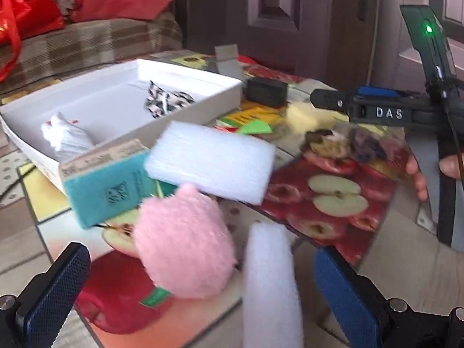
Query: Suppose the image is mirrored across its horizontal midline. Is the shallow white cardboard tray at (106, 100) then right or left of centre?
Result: left
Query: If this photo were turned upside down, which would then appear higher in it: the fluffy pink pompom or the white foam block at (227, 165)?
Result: the fluffy pink pompom
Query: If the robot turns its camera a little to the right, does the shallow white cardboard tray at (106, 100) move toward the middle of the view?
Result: no
